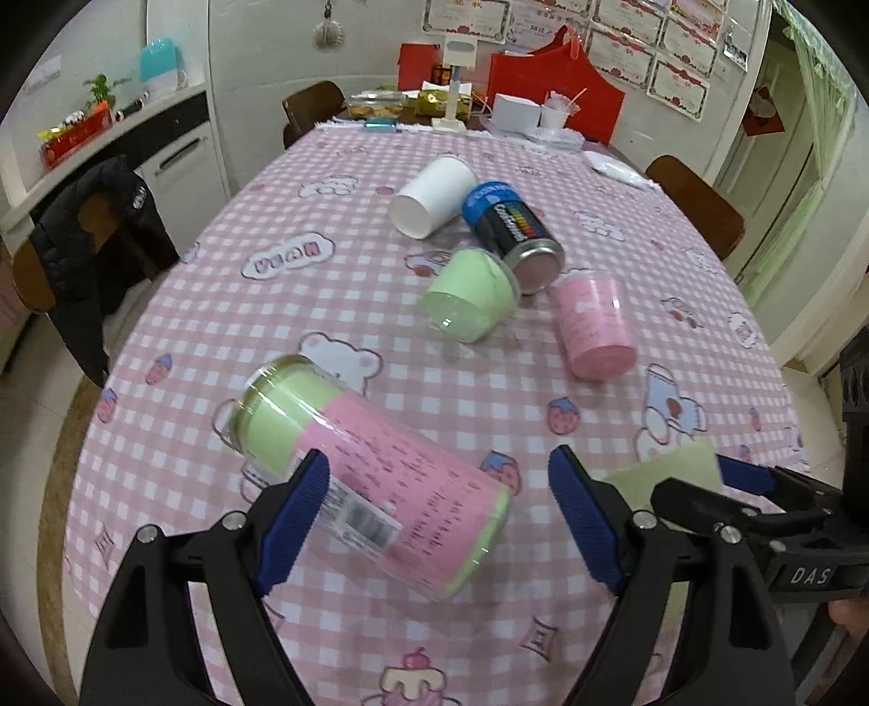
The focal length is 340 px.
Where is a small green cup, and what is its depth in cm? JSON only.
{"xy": [469, 302], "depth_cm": 21.9}
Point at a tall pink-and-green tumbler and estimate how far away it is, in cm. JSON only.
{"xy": [375, 477], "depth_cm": 12.6}
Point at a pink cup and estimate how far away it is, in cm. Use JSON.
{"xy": [594, 331], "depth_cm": 21.8}
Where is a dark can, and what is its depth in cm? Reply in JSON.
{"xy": [514, 236], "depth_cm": 25.3}
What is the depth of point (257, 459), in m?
0.15
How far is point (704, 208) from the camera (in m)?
0.59
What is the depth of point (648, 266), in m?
0.37
